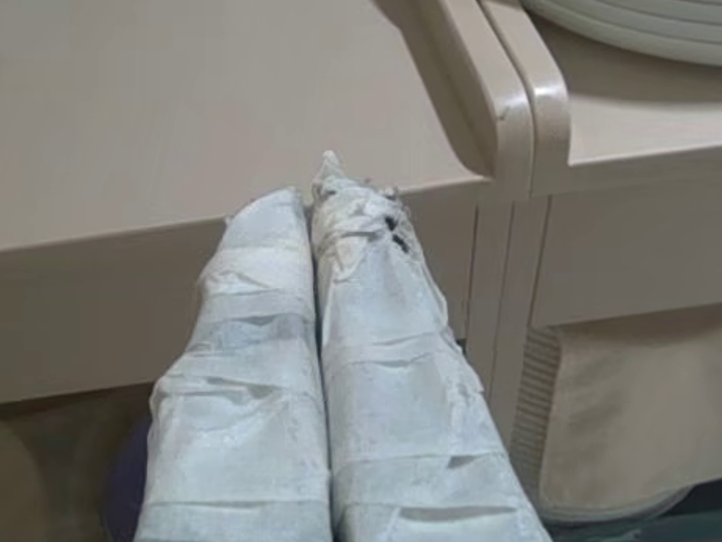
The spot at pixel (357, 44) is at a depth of 17.7 inches.
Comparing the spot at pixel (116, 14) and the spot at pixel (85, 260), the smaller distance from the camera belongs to the spot at pixel (85, 260).
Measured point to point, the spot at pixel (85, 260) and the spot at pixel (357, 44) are 6.3 inches apart.
